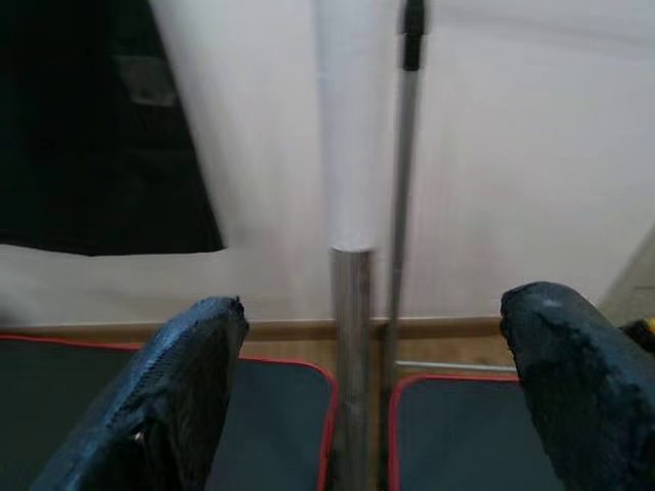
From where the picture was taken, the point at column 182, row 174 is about 20.1in away.
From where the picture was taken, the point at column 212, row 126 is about 19.6in away.
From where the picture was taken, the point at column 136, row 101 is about 17.5in away.
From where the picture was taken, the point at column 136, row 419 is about 2.4in away.
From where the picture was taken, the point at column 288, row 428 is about 14.0in away.
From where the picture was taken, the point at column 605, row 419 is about 2.6in away.
